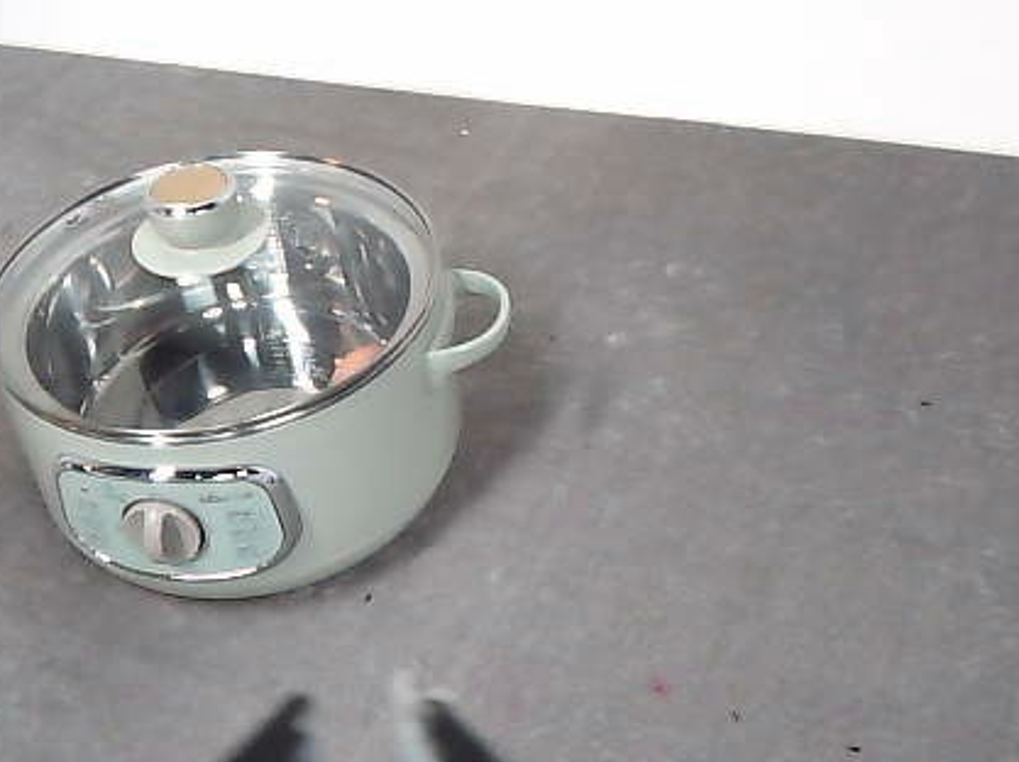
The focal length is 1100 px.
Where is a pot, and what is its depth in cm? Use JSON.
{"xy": [228, 423], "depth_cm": 50.5}
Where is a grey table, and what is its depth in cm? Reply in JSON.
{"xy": [748, 509], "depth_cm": 60.8}
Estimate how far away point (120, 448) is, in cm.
50.7
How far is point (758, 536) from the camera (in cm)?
59.4
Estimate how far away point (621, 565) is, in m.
0.59
